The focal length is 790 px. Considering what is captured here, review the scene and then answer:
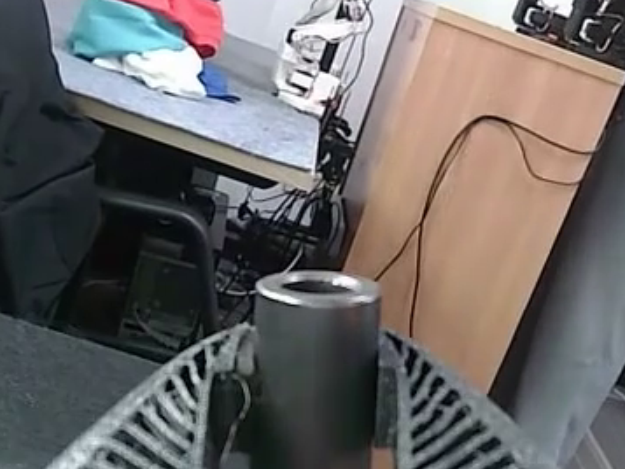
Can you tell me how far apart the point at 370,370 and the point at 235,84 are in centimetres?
99.6

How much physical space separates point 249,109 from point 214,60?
8.65 inches

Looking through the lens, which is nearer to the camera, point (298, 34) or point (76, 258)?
point (76, 258)

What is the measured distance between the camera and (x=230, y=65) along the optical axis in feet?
3.887

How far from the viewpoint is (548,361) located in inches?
48.07

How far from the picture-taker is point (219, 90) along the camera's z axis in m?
0.991

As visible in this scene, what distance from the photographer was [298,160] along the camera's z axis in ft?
2.856

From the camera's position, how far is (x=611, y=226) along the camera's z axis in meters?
1.127

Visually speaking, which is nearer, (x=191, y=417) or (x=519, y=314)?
(x=191, y=417)

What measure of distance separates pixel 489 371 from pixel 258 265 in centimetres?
50.4

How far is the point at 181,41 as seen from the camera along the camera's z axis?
3.123 feet

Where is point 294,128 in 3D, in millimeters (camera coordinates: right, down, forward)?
(-22, -133, 988)

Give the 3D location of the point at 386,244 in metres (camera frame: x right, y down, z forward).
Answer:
(0.104, 0.014, 1.110)

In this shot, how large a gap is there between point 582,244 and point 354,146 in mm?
386

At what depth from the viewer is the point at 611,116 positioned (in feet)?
3.594

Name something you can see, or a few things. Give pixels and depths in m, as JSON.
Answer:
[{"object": "upright black sleeve", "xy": [314, 412], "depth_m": 0.122}]

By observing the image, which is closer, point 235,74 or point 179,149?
point 179,149

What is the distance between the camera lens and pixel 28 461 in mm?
317
